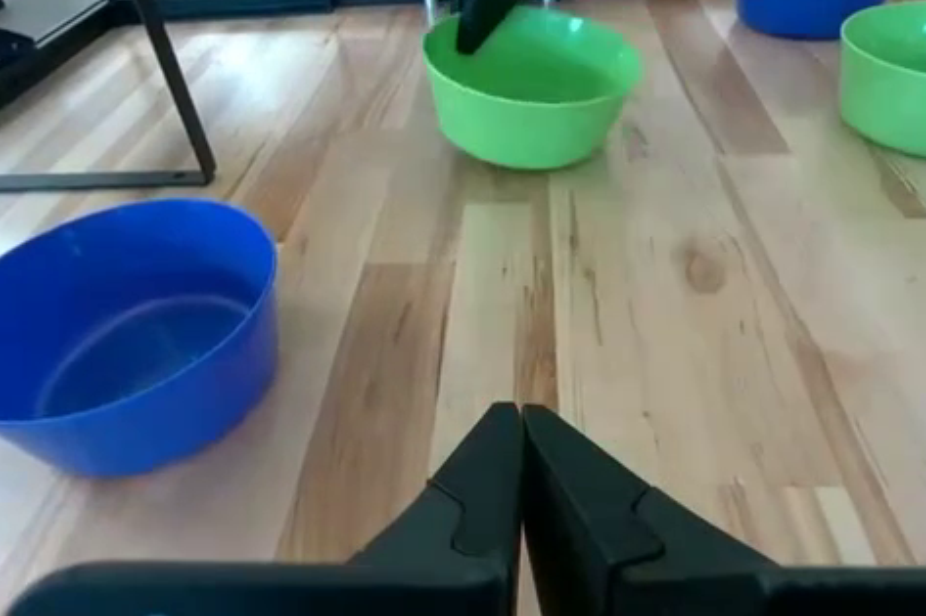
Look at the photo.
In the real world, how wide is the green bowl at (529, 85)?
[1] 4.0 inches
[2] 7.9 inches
1
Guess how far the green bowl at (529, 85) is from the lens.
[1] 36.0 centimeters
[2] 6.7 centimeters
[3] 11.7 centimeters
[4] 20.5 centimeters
1
